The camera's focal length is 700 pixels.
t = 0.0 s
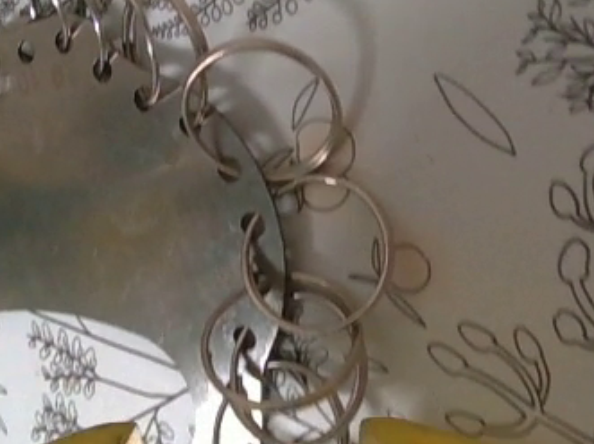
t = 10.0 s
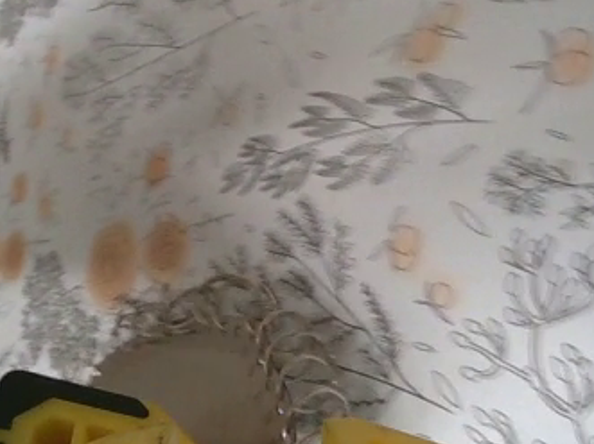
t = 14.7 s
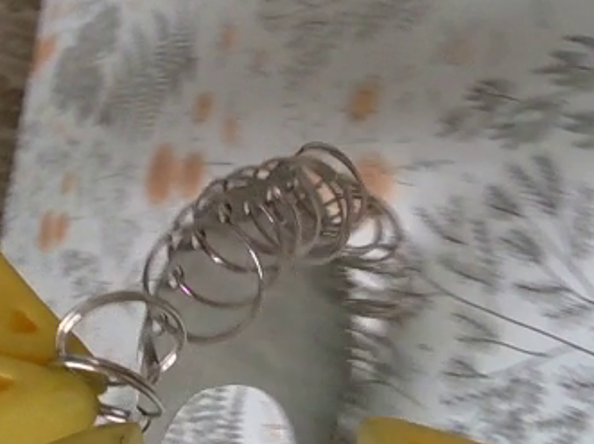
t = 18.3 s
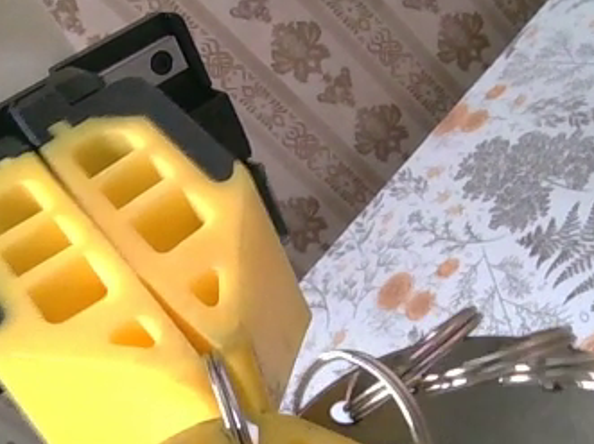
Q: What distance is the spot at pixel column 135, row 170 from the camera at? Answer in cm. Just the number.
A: 12.3
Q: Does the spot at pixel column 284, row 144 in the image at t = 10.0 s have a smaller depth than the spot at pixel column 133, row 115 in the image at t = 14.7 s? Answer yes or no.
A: Yes.
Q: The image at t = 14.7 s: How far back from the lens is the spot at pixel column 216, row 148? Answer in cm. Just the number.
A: 38.7
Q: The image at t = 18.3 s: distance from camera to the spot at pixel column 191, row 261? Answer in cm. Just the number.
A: 10.7
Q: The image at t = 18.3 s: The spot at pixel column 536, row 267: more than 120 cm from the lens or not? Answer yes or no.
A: No.
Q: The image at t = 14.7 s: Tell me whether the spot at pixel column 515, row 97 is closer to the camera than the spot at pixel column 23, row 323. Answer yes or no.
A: No.
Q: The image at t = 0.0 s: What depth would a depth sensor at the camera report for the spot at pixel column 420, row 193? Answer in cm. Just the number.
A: 9.6
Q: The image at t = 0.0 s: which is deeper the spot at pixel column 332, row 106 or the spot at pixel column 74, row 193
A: spot at pixel column 74, row 193
